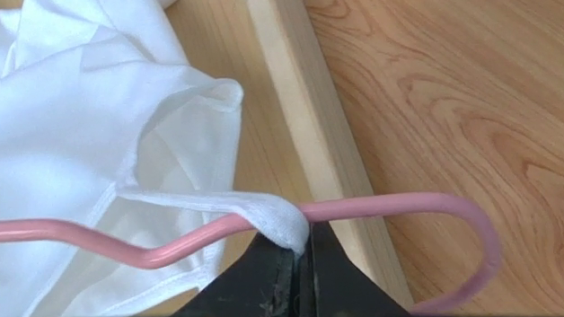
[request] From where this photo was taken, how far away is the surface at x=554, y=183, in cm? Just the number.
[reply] 27.2
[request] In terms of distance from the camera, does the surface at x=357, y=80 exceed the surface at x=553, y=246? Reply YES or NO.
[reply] YES
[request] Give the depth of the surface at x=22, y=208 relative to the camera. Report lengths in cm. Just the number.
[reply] 28.3
